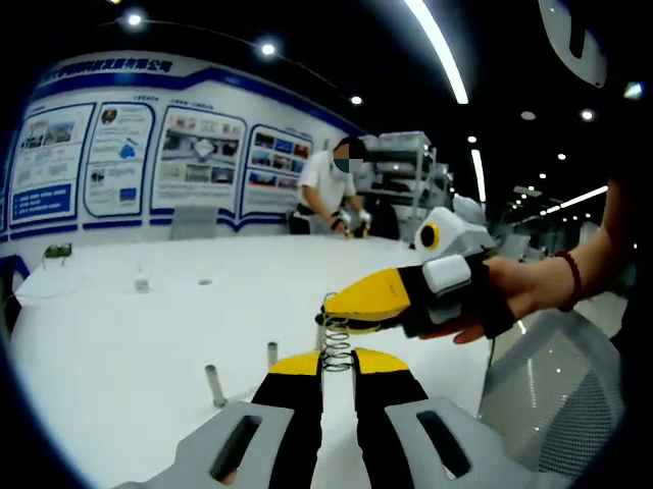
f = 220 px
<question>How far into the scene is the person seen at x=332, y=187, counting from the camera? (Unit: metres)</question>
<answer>Depth: 1.630 m.</answer>
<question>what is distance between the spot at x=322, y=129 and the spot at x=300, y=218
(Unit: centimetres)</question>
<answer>It comes to 192.8 cm.</answer>
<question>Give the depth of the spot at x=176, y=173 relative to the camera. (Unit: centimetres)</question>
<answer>Close to 157.8 cm.</answer>
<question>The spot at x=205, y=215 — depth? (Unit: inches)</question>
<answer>About 60.8 in.</answer>
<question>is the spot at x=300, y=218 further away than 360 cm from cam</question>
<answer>No</answer>
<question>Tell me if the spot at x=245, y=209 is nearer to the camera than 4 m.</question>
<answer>Yes</answer>
